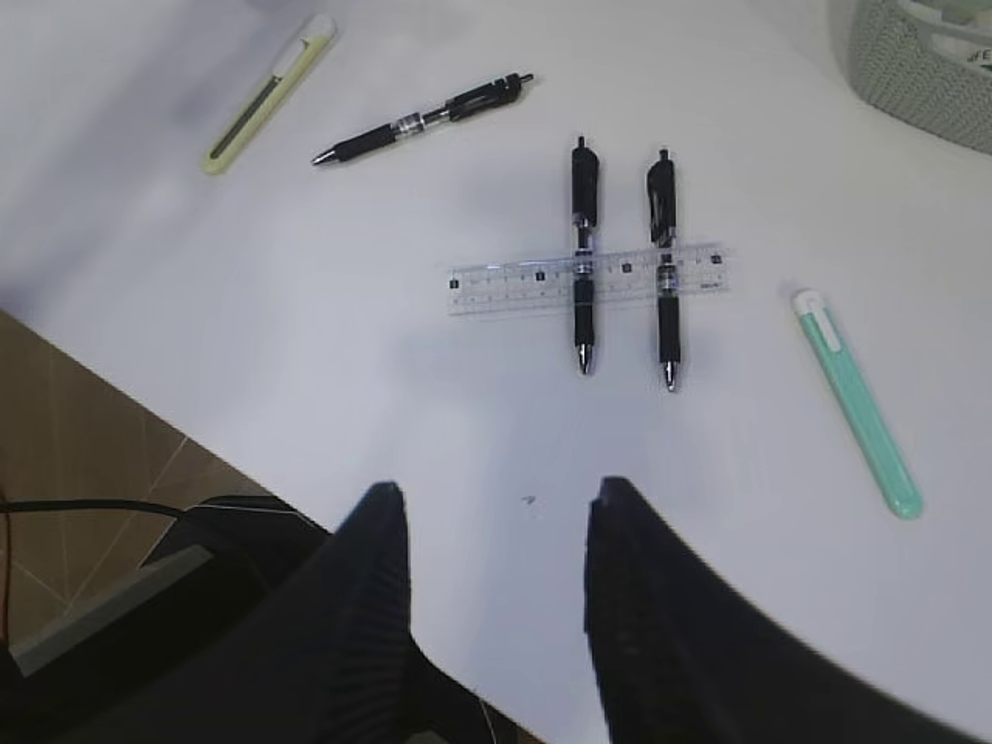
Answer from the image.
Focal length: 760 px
Question: Along the direction of approach, how far does the teal knife near (x=856, y=400) lie ahead of the tips?
A. 0.507 m
B. 0.251 m
Answer: B

Question: Compute the distance along the gripper's forward axis from the finger tips to the ruler.
A. 0.311 m
B. 0.216 m
C. 0.447 m
D. 0.642 m
Answer: A

Question: Report the yellow-green knife near (x=265, y=93)'s offset above or below the gripper's aim line in the gripper frame.
Answer: 0.015 m up

Question: Quick one: is the ruler leftward of the tool tip?
A. Yes
B. No
Answer: B

Question: What forward advance puts the fingertips level with the yellow-green knife near (x=265, y=93)?
A. 0.417 m
B. 0.249 m
Answer: A

